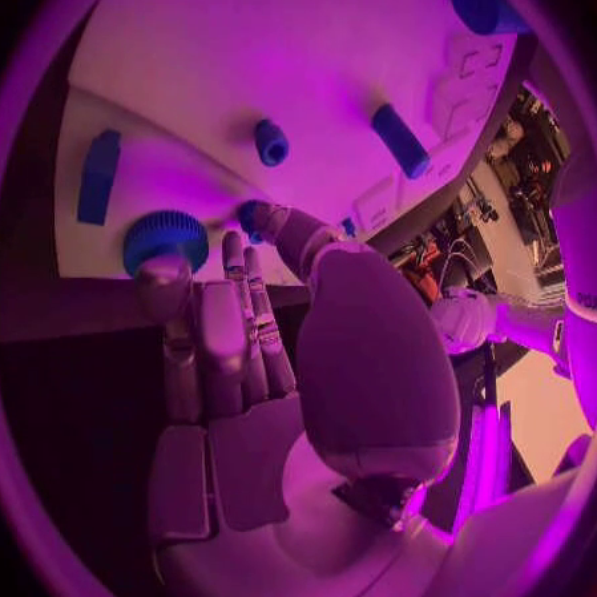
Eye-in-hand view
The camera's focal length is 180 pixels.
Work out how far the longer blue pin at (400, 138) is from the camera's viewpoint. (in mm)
about 74 mm
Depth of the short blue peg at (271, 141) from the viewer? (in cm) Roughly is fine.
about 6 cm
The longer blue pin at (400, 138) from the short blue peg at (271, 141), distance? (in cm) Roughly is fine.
about 7 cm
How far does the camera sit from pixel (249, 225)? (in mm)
about 114 mm
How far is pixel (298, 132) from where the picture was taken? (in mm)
about 83 mm
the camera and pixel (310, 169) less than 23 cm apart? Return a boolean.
true
